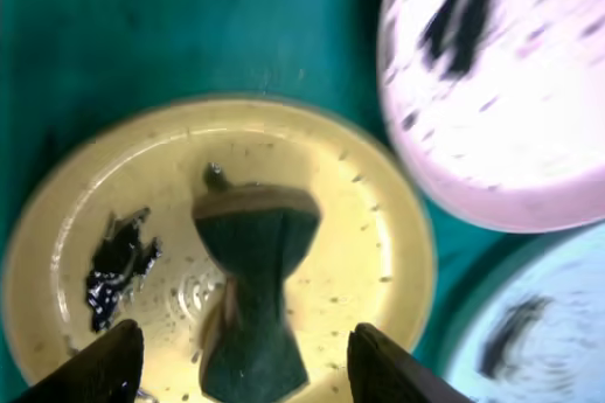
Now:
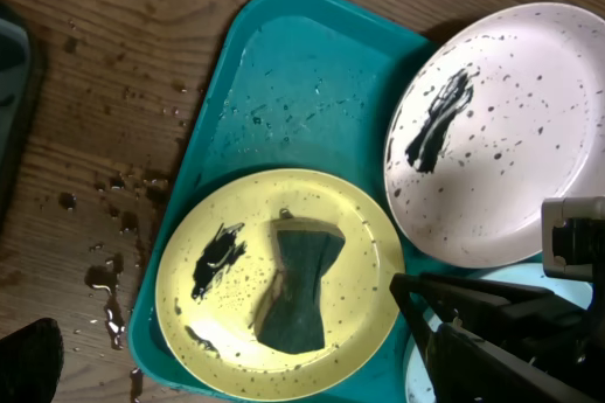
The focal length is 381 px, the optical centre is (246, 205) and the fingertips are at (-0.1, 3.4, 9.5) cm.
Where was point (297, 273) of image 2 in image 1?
[244, 286]
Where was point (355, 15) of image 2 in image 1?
out of view
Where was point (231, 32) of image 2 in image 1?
out of view
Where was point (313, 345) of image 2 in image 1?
[289, 384]
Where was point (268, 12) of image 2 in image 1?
out of view
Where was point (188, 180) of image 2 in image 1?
[23, 145]
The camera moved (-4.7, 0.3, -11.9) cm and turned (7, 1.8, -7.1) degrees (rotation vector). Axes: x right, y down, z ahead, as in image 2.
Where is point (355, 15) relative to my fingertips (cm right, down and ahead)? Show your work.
Match in image 1: out of view, so can't triangulate
Depth by eye ≈ 24.4 cm
Right of the camera ≈ 7.1 cm
Down from the camera ≈ -12.3 cm
From the fingertips = (right, down, depth) - fingertips = (7.1, -12.3, 24.4) - (-0.1, 3.4, 9.5) = (7.2, -15.7, 14.9) cm
Would the fingertips close on that exact spot? no
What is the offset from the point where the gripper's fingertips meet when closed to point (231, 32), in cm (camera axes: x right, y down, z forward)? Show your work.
Match in image 1: out of view, so can't triangulate
Depth by eye ≈ 23.7 cm
Right of the camera = (x - centre x) · depth / focal length = (231 - 246) · 23.7 / 381 = -0.9 cm
Down from the camera = (y - centre y) · depth / focal length = (32 - 205) · 23.7 / 381 = -10.8 cm
From the fingertips = (right, down, depth) - fingertips = (-0.9, -10.8, 23.7) - (-0.1, 3.4, 9.5) = (-0.8, -14.2, 14.2) cm
Would the fingertips close on that exact spot? no
